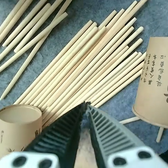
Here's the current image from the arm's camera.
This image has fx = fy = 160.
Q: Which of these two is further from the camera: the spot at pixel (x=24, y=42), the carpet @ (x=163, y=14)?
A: the spot at pixel (x=24, y=42)
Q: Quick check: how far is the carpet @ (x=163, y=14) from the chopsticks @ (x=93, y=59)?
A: 0.098 meters
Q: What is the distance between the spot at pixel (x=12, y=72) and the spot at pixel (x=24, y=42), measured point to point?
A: 0.050 meters
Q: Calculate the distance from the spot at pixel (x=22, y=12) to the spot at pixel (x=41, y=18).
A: 0.025 meters
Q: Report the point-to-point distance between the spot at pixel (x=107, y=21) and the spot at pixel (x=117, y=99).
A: 0.104 meters
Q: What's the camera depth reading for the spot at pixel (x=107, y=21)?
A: 0.190 meters
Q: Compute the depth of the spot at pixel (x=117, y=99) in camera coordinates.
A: 0.222 meters
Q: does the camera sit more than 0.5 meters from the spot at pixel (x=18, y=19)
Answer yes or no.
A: no
